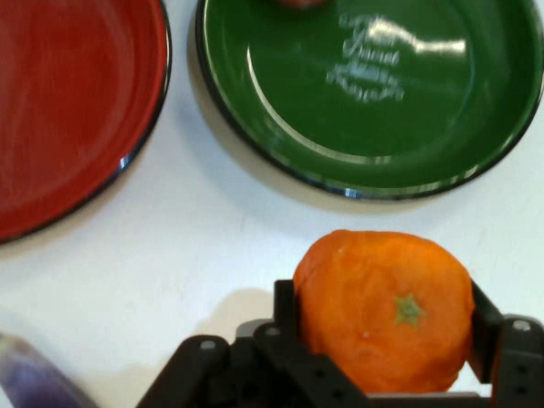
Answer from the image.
Question: Can you tell how far the spot at pixel (352, 221) is from the camera? Reply in plain English.
Answer: The spot at pixel (352, 221) has a depth from the camera of 0.354m.

Question: camera to the green plate at (454, 129) longer than camera to the purple eggplant at (30, 388)?
Answer: Yes.

Question: The purple eggplant at (30, 388) from the spot at pixel (314, 170), distance? Reply in plain English.
Answer: The 3D distance between the purple eggplant at (30, 388) and the spot at pixel (314, 170) comes to 0.195m.

Question: Tell me which of the red plate at (61, 109) and the orange at (382, 309) is more distant from the lens. Reply in plain English.
Answer: Ranking the red plate at (61, 109) and the orange at (382, 309) by depth, the farther comes out as the red plate.

Question: Tell me the distance from the viewpoint to the spot at pixel (344, 199). Reply in plain English.
Answer: Looking through the camera, the spot at pixel (344, 199) is about 0.358m away.

Question: From the camera, how far is the spot at pixel (314, 170)? Reply in plain English.
Answer: The camera sees the spot at pixel (314, 170) at a depth of 0.334m.

Question: How far off is the spot at pixel (111, 315) from whoever took this picture? Reply in plain English.
Answer: Looking through the camera, the spot at pixel (111, 315) is about 0.325m away.

Question: Is the spot at pixel (92, 159) more distant from the camera than 0.2m?
Answer: Yes.

